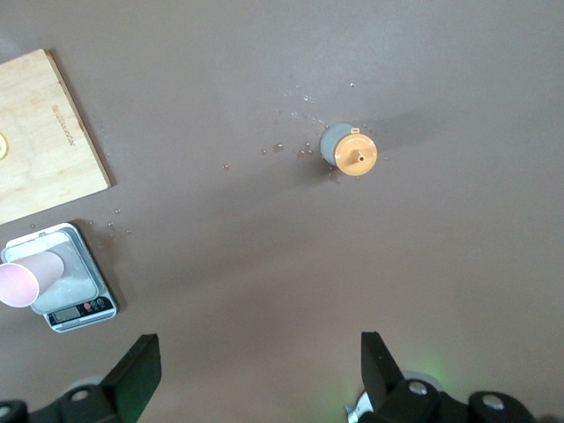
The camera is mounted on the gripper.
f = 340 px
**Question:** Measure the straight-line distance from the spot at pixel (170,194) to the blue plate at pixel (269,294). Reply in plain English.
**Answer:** There isn't a blue plate in this view.

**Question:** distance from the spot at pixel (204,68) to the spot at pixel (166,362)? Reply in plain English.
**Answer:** About 59.3 cm apart.

